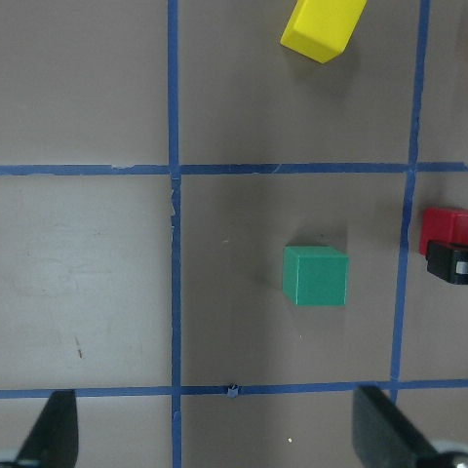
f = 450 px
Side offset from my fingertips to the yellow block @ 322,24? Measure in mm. right 112 millimetres
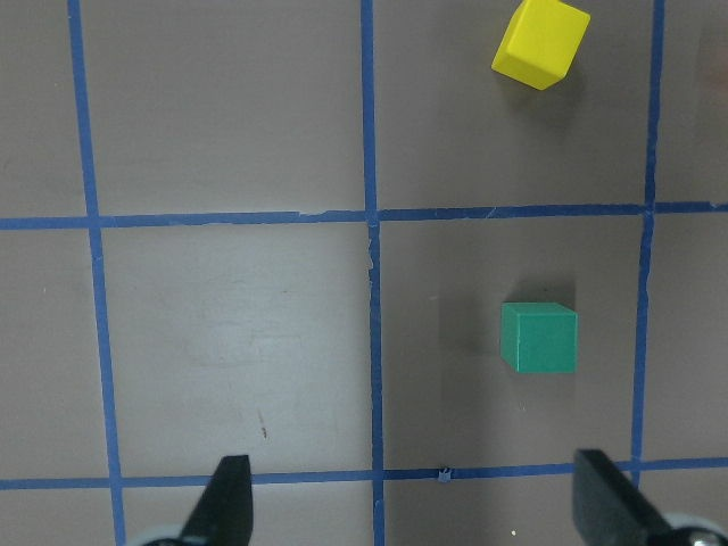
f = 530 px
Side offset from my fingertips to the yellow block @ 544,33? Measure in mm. right 118 millimetres
